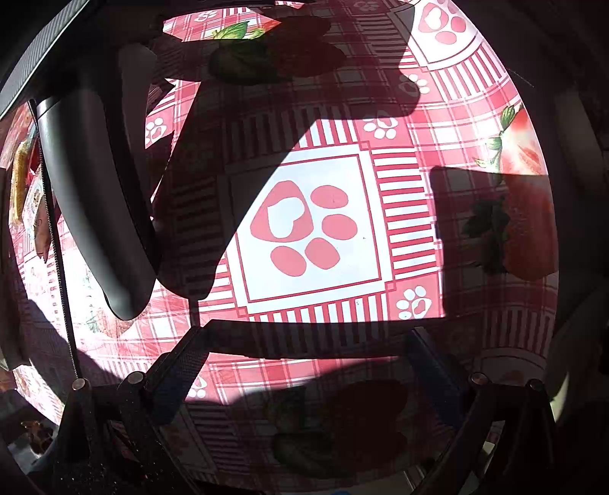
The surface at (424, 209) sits 4.0 in from the camera.
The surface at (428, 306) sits 4.2 in from the camera.
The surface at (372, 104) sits 3.8 in from the camera.
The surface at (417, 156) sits 3.9 in from the camera.
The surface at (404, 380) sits 4.3 in from the camera.
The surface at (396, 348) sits 4.2 in from the camera.
